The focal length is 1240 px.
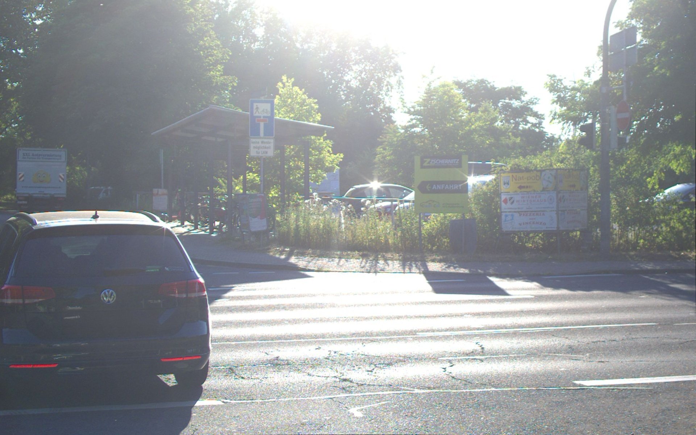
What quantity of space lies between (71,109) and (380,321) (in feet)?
186

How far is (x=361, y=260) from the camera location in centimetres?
2628

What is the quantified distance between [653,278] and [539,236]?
13.7 feet

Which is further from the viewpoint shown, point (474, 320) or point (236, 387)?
point (474, 320)

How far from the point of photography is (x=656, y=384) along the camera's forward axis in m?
10.8

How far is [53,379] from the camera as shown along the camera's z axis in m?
8.65

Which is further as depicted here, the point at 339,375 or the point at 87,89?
the point at 87,89

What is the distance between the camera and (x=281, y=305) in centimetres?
1859

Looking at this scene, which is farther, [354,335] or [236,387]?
[354,335]

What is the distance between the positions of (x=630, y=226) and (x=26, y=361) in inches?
812

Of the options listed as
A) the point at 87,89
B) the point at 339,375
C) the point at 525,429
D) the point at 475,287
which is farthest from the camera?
the point at 87,89

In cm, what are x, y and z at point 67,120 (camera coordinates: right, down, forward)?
(-1717, -565, 7672)

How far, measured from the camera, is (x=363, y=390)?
10481 millimetres

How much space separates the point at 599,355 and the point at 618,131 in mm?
13041

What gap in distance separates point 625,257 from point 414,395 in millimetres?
16675

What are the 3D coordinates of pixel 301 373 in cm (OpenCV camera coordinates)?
(-41, 148, 1152)

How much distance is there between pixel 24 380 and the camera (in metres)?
8.68

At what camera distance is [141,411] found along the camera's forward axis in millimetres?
9429

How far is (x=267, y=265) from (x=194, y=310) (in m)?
16.6

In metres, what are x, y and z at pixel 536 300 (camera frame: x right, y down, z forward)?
(2.88, 1.31, 18.76)

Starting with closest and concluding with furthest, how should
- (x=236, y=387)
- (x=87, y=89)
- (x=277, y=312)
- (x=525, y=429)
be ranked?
(x=525, y=429) → (x=236, y=387) → (x=277, y=312) → (x=87, y=89)

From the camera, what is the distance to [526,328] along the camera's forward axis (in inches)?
595

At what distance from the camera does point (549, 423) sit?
885cm
